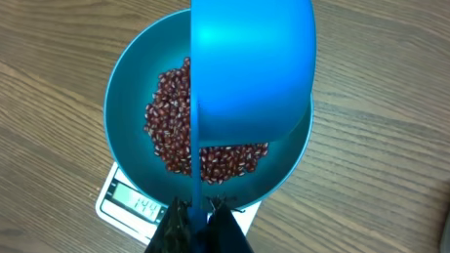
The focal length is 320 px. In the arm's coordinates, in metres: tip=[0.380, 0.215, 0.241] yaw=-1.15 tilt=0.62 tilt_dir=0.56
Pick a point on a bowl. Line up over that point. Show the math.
Bowl: at (157, 50)
Spot straight below the gripper: (229, 181)
Offset right in the picture ≈ -0.067 m
Offset up in the picture ≈ 0.120 m
Picture right, in the arm's axes = (cos(yaw), sin(yaw)) = (cos(-1.15), sin(-1.15)) = (0.408, -0.913)
Picture up, in the arm's axes = (-sin(yaw), cos(yaw)) = (0.913, 0.408)
Move = offset right × picture right + offset up × picture up = -0.067 × (0.408, -0.913) + 0.120 × (0.913, 0.408) = (0.082, 0.110) m
Target = tip + move = (0.380, 0.215) + (0.082, 0.110) = (0.462, 0.325) m
Length of the move = √(0.082² + 0.110²) = 0.137 m
Lined up to begin with (within 0.02 m)? 0.137 ≥ 0.02, so no
